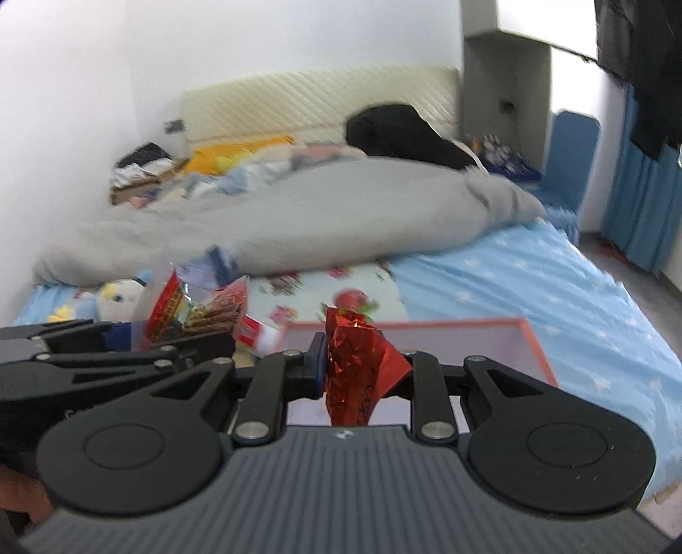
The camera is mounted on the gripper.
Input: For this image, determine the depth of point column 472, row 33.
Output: 55.5 inches
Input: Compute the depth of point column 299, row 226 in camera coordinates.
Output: 29.4 inches
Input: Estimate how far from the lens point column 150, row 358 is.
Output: 4.4 inches
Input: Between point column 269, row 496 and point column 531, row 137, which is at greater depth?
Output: point column 531, row 137
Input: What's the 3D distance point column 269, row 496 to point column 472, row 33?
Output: 83.1 inches
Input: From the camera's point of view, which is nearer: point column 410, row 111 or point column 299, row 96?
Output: point column 410, row 111
